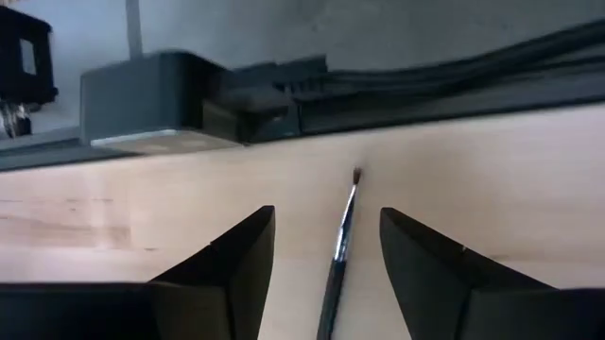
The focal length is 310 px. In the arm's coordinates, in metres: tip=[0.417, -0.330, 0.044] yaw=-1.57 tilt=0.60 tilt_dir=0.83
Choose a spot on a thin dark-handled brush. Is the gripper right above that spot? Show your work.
Thin dark-handled brush: at (342, 235)
Going straight down, the gripper lands at: (351, 219)
Error right in the image ≈ -0.004 m
Error up in the image ≈ -0.007 m
Image right, in the arm's axes = (cos(yaw), sin(yaw)) = (cos(-1.57), sin(-1.57)) = (0.001, -1.000)
Image up, in the arm's axes = (-sin(yaw), cos(yaw)) = (1.000, 0.001)
Move = error right × image right + error up × image up = -0.004 × (0.001, -1.000) + (-0.007) × (1.000, 0.001) = (-0.007, 0.004) m
Goal = tip + move = (0.417, -0.330) + (-0.007, 0.004) = (0.410, -0.326) m
Length of the move = √((-0.007)² + 0.004²) = 0.008 m
Lined up (within 0.02 m)? 0.008 < 0.02, so yes
